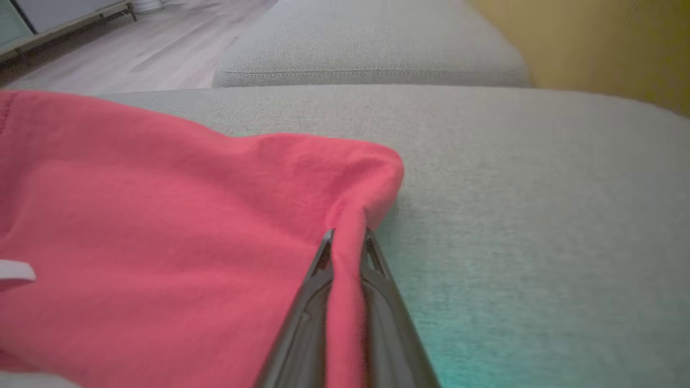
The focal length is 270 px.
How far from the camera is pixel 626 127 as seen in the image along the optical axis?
0.726 ft

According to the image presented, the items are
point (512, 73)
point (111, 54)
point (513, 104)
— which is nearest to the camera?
point (513, 104)

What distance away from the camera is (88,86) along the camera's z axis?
1.270 m

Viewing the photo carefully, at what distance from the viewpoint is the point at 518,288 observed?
0.386ft

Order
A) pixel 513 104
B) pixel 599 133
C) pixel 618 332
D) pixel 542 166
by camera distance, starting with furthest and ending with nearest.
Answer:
pixel 513 104 > pixel 599 133 > pixel 542 166 > pixel 618 332

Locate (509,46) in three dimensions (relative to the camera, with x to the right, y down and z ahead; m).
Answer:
(0.283, -0.294, 0.449)

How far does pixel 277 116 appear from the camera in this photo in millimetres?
224

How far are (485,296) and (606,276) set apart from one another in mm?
63

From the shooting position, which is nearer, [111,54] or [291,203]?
[291,203]

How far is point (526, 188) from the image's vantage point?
15.9cm

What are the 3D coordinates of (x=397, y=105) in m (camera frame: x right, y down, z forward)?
(0.046, -0.100, 0.239)

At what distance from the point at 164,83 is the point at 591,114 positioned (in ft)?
5.098

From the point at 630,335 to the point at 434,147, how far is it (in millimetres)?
141

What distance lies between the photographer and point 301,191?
13.1 centimetres

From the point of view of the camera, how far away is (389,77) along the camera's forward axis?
1.352 feet

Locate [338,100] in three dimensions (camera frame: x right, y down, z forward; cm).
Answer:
(-0.6, -10.8, 24.8)

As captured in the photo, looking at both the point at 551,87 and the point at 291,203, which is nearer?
the point at 291,203

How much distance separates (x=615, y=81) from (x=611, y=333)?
437 millimetres

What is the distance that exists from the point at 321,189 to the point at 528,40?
57.6 centimetres

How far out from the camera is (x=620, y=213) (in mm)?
147

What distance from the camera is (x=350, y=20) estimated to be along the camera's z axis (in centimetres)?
48.0

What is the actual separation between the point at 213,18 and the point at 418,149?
2.620 metres

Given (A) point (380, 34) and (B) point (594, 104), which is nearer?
(B) point (594, 104)
